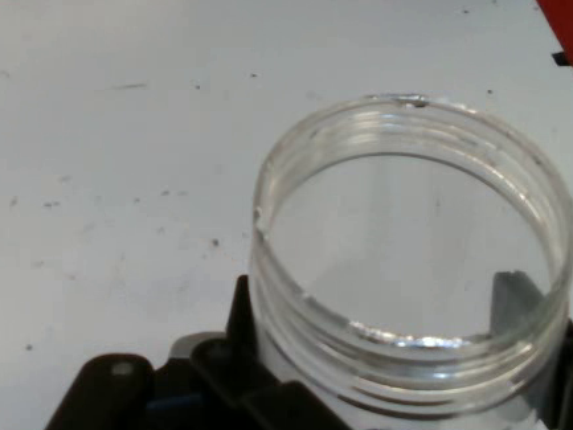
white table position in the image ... (x=46, y=160)
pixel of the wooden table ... no wooden table in this image
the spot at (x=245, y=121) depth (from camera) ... 53.4 cm
